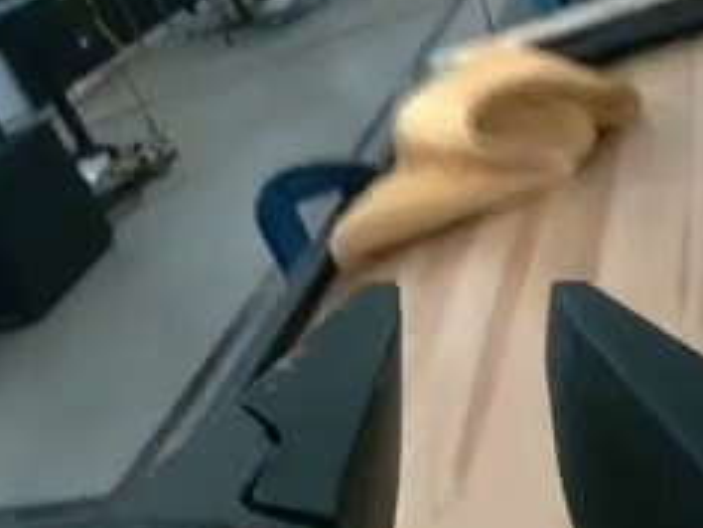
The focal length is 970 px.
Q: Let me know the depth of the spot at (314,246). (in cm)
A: roughly 65 cm
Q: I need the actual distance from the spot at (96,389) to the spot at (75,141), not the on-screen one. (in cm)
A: roughly 205 cm
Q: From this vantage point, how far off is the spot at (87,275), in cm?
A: roughly 379 cm
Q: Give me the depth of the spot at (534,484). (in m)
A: roughly 0.38 m
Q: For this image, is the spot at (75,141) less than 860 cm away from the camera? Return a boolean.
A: true
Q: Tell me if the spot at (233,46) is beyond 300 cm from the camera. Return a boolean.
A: true
